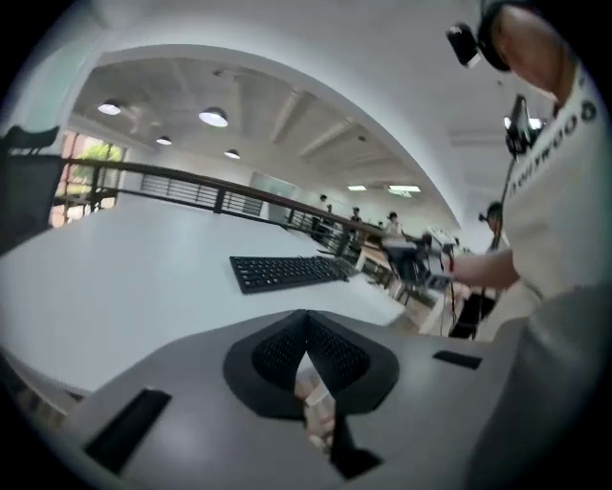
is pixel (346, 148) nearer to camera compared to pixel (231, 288)
Return JSON.
Answer:
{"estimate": false}
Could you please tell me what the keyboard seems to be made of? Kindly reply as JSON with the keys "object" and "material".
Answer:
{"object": "keyboard", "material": "plastic"}
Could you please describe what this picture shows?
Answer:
A fisheye view from a gripper shows a white desk with a black keyboard on it in a bright room, with a person in a white top on the right and other people in the background.
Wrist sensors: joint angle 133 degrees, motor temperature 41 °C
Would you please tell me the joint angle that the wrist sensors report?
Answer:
The reported joint angle is 133 degrees.
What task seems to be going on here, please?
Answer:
People seem to be using hand-held devices to record manipulation data at desks.
Checking: how far is the keyboard at (286, 270) from my camera right now? Use inches. A rough figure will do. Return JSON.
Answer:
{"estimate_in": 14}
